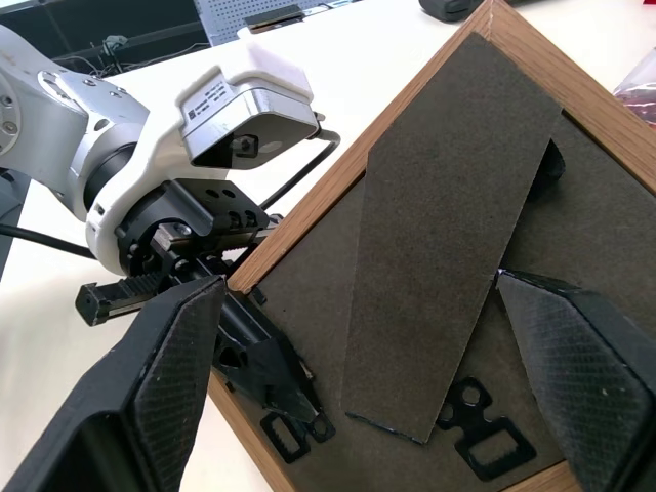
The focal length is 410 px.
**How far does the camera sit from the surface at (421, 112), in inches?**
About 4.5 in from the camera.

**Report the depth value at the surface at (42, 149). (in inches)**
Maybe 7.2 in.

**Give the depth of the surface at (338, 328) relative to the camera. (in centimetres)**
The surface at (338, 328) sits about 13.4 cm away.

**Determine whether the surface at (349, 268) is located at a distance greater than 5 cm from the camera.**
yes

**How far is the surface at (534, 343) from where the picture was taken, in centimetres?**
Somewhere near 9.0 cm.

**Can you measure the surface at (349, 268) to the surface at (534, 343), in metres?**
They're about 0.059 m apart.

